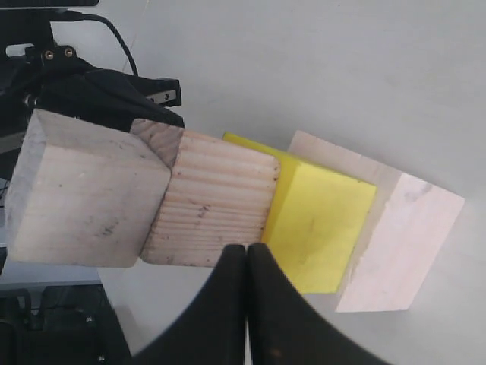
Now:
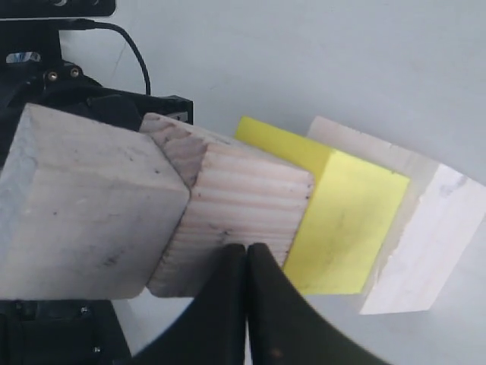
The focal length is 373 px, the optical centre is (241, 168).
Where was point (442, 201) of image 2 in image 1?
[408, 207]
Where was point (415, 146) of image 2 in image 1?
[393, 156]
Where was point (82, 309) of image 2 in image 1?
[87, 319]
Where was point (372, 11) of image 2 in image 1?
[353, 32]
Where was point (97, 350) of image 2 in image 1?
[101, 358]
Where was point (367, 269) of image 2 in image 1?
[340, 270]
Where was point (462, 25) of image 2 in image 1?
[433, 44]
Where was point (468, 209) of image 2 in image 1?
[437, 214]
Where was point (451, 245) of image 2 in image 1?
[423, 248]
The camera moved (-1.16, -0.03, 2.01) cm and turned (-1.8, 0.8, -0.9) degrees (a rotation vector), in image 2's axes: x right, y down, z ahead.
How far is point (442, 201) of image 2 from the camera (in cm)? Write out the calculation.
Same point in image 1: (408, 207)
Lens distortion: small
Corrected for the turn = (408, 207) rotated by (1.8, -0.8, 0.9) degrees = (401, 198)
Parallax in x = 401 − 442 = -41 px
Pixels from centre = 401 − 241 = 160 px
Depth = (focal length × move right − pixels from centre × move ahead) ÷ parallax = (373 × (-1.16) − 160 × 2.01) ÷ (-41) = (-432.68 − 321.6) ÷ (-41) = -754.28 ÷ (-41) = 18.4 cm
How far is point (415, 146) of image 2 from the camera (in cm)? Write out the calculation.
Same point in image 1: (393, 156)
Lens distortion: small
Corrected for the turn = (393, 156) rotated by (1.8, -0.8, 0.9) degrees = (387, 147)
Parallax in x = 387 − 415 = -28 px
Pixels from centre = 387 − 241 = 146 px
Depth = (focal length × move right − pixels from centre × move ahead) ÷ parallax = (373 × (-1.16) − 146 × 2.01) ÷ (-28) = (-432.68 − 293.46) ÷ (-28) = -726.14 ÷ (-28) = 25.9 cm
